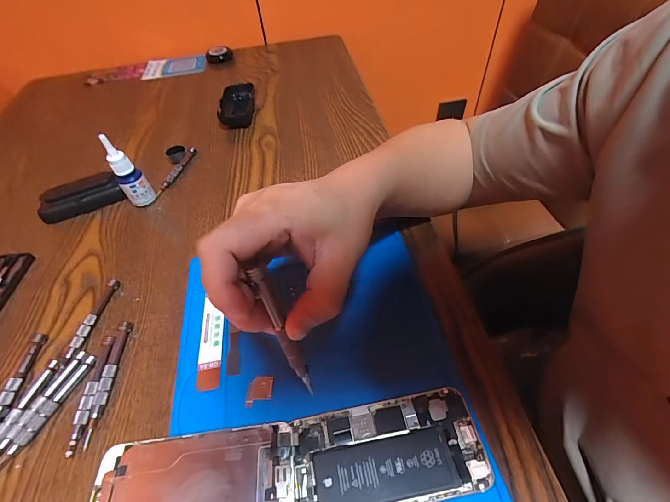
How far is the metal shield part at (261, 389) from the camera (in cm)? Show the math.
Edges: (273, 377), (246, 406)
Physical size parallel to the image plane: about 3.3 cm
Size in the image = sqrt((273 - 246)^2 + (406 - 377)^2) = 40 px
Focal length: about 340 px
Depth = focal length * physical size / size in the image = 340 * 3.3 / 40 = 28.1 cm
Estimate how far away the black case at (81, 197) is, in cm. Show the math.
Edges: (37, 211), (119, 185)
Physical size parallel to the image plane: about 11.2 cm
Size in the image = sqrt((119 - 37)^2 + (211 - 185)^2) = 86 px
Depth = focal length * physical size / size in the image = 340 * 11.2 / 86 = 44.3 cm
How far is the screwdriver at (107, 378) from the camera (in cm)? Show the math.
Edges: (126, 321), (83, 450)
Physical size parallel to the image plane: about 11.6 cm
Size in the image = sqrt((126 - 83)^2 + (450 - 321)^2) = 136 px
Depth = focal length * physical size / size in the image = 340 * 11.6 / 136 = 29.0 cm
